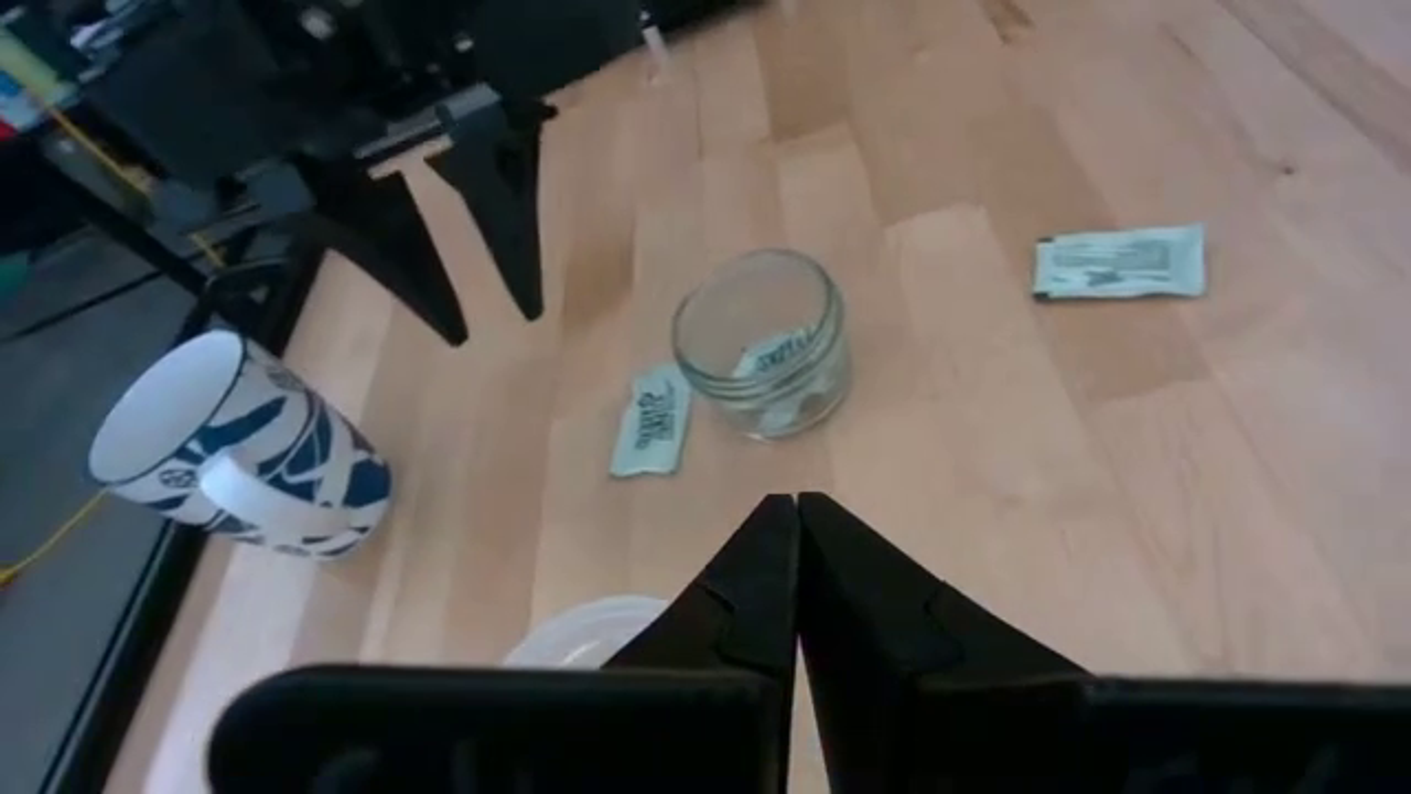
Input: Looking at the picture, what's the actual width of the blue-and-white mug at (228,448), in cm?
Output: 7.8 centimetres or so.
Input: Tell me how far into the scene the blue-and-white mug at (228,448) sits, measured from the camera. Measure in cm.
Output: About 30.0 centimetres from the camera.
